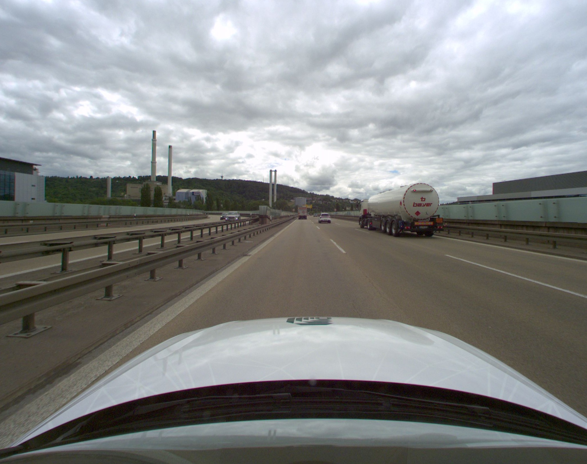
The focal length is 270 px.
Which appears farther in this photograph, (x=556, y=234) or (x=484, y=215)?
(x=484, y=215)

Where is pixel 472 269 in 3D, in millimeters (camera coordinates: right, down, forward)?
(4764, 970, 7152)

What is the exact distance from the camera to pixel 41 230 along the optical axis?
846 inches

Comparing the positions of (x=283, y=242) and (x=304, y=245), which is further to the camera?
(x=283, y=242)

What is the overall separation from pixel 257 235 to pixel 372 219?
11068 mm

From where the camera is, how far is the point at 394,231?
58.8ft

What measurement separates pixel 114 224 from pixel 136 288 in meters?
29.3

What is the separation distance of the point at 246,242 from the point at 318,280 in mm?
8297

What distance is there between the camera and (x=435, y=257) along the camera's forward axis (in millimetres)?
9152

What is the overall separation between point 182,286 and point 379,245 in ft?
31.5

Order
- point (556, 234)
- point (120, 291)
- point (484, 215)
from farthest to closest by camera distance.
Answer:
point (484, 215)
point (556, 234)
point (120, 291)

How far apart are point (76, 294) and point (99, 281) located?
0.42 meters

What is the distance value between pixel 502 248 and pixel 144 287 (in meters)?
13.1

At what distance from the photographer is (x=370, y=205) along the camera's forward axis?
25.4 m

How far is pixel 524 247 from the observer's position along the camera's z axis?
11.0 m

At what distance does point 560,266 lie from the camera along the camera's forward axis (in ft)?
24.3

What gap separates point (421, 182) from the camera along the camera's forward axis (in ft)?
51.5

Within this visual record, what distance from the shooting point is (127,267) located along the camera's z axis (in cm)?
476

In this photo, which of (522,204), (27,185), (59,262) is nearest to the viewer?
(59,262)

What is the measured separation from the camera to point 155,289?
5532 mm

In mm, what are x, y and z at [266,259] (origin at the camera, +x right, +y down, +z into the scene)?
(-910, 894, 9526)

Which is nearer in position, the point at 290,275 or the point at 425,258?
the point at 290,275

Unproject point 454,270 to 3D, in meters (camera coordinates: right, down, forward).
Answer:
(4.22, 0.99, 7.08)
